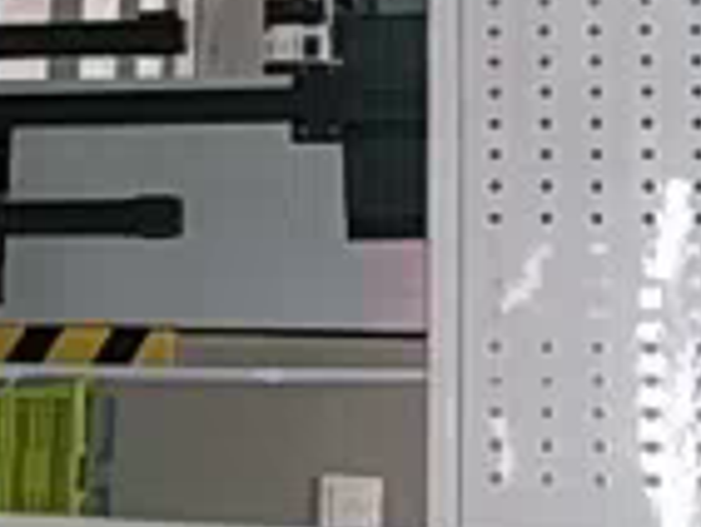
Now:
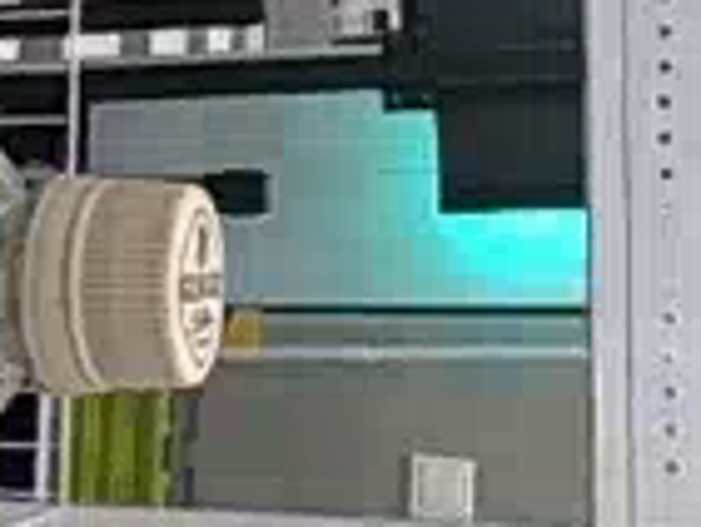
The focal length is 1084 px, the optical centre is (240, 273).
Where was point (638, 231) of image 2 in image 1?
[469, 259]
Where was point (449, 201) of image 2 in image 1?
[356, 229]
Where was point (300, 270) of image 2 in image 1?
[216, 293]
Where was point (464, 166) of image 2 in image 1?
[369, 197]
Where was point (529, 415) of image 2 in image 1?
hidden
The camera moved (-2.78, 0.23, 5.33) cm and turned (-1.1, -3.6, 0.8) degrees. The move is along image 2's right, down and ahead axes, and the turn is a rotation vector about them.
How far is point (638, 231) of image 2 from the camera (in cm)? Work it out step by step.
In image 1: (469, 259)
Lens distortion: small
Corrected for the turn = (469, 259) rotated by (1.1, 3.6, -0.8) degrees = (541, 234)
Parallax in x = 541 − 638 = -97 px
Pixels from centre = 541 − 240 = 301 px
Depth = (focal length × move right − pixels from centre × move ahead) ÷ parallax = (1084 × (-2.78) − 301 × 5.33) ÷ (-97) = (-3013.52 − 1604.33) ÷ (-97) = -4617.85 ÷ (-97) = 47.6 cm
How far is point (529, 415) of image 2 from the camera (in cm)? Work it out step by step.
In image 1: hidden, so can't triangulate
Estimated depth ≈ 203.7 cm
